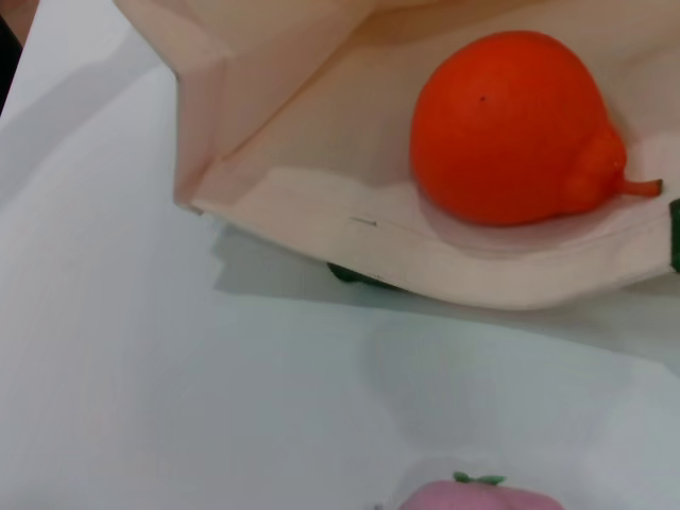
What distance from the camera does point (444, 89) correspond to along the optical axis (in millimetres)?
267

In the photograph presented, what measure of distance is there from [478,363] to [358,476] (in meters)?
0.06

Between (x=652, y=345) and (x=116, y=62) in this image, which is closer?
(x=652, y=345)

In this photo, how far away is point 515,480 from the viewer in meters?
0.22

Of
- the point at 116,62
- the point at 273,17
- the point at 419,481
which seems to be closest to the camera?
the point at 419,481

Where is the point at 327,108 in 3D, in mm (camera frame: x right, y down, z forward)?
(-11, -83, 363)

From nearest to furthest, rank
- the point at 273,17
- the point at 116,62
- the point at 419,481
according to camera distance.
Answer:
the point at 419,481
the point at 273,17
the point at 116,62

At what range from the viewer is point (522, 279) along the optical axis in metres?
0.26

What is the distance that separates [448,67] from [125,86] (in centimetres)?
26.4

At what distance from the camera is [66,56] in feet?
1.62

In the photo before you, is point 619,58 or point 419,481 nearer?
point 419,481

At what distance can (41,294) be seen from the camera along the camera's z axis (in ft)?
1.08

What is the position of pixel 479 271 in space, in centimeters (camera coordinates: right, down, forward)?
(5.6, 0.6, 27.1)

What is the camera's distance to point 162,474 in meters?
0.25

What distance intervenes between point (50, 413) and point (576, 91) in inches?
10.07

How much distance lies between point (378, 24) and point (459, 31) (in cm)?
5.1

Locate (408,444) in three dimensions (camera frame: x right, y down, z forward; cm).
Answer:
(2.3, 7.0, 24.0)

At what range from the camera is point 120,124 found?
0.42 m

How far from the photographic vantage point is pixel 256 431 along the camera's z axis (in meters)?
0.26

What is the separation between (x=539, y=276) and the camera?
0.26 meters

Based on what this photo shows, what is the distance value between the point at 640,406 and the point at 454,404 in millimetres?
65

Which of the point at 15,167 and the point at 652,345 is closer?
the point at 652,345

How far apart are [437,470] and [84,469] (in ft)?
0.46
